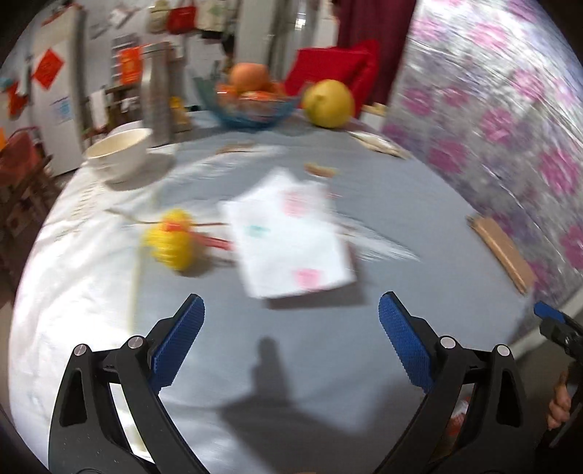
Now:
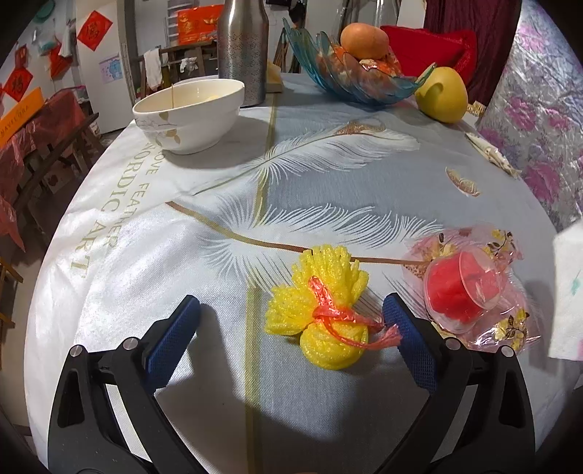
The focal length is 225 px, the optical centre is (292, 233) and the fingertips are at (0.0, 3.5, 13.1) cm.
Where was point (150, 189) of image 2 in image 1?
[97, 204]
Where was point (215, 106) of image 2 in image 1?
[132, 149]
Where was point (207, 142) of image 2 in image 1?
[130, 173]
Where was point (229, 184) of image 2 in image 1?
[140, 196]
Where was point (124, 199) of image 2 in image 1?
[81, 212]
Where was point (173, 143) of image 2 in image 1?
[110, 175]
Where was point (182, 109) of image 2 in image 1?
[113, 153]
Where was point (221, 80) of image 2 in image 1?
[137, 130]
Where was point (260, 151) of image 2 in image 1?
[161, 175]
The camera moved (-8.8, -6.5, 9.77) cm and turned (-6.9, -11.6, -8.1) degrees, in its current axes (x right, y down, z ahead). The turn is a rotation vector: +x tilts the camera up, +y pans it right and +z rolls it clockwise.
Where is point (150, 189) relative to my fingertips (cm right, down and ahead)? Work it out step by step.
Same point in image 1: (97, 204)
Lens distortion: too large to triangulate
Depth ≈ 16.7 cm
Right of the camera ≈ -12.5 cm
Down from the camera ≈ -3.9 cm
Offset = (right, down, depth) - fingertips = (-12.5, -3.9, 16.7) - (0.0, 3.5, 13.1) = (-12.5, -7.4, 3.6) cm
Is that point where the fingertips would close? no
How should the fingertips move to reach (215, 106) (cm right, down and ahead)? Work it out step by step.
Same point in image 1: (132, 149)
Lens distortion: too large to triangulate
Depth ≈ 15.7 cm
Right of the camera ≈ -6.4 cm
Down from the camera ≈ -10.5 cm
Offset = (right, down, depth) - fingertips = (-6.4, -10.5, 15.7) - (0.0, 3.5, 13.1) = (-6.4, -14.0, 2.6) cm
Is that point where the fingertips would close? no
